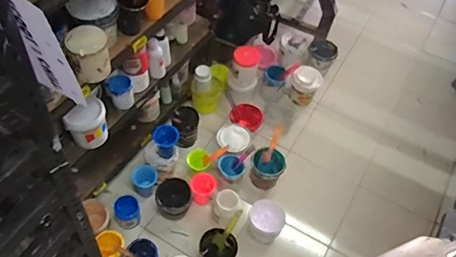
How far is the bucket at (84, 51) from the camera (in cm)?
117.5
